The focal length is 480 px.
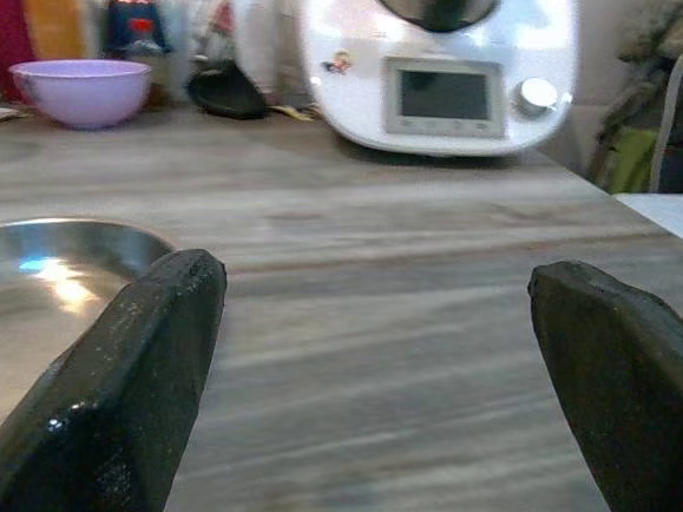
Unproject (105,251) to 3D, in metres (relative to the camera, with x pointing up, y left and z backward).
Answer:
(0.002, 0.118, -0.237)

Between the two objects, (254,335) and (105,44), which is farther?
(105,44)

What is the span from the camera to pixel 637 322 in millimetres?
70

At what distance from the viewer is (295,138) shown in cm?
53.3

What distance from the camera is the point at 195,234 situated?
311mm

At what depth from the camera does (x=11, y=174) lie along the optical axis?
0.39 m

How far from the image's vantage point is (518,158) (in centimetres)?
51.2

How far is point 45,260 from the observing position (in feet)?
0.77

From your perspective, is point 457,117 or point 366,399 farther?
point 457,117

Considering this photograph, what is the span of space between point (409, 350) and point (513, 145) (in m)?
0.31

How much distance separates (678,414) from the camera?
0.06 meters

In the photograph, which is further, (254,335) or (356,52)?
(356,52)

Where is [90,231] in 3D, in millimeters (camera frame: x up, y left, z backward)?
(13, 129, -242)

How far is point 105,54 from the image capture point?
608mm

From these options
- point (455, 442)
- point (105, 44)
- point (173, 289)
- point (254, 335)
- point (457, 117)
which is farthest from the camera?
point (105, 44)

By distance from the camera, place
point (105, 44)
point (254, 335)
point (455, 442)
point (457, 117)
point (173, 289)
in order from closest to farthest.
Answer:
point (173, 289)
point (455, 442)
point (254, 335)
point (457, 117)
point (105, 44)

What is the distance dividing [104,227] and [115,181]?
167 millimetres

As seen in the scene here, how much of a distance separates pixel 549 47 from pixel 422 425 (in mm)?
447

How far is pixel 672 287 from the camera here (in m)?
0.29

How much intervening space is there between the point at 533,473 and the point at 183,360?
0.14m

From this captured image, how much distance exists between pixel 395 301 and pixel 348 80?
0.29 meters

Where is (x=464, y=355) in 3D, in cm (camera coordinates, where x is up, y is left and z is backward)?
(-4.5, -5.6, -21.8)

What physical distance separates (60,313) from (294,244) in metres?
0.14
